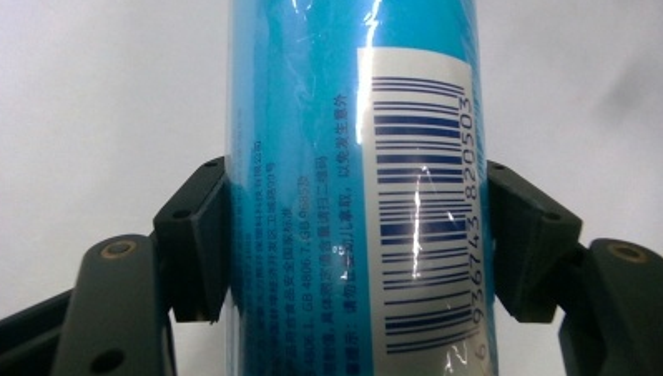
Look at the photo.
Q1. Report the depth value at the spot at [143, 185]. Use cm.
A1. 15.0 cm

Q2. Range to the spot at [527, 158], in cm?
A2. 16.7 cm

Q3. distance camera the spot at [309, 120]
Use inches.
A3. 2.7 in

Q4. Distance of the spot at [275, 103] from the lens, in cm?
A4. 7.3 cm

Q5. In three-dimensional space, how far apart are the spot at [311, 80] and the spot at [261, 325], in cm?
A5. 4.7 cm

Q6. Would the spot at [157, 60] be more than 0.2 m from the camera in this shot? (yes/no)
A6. no

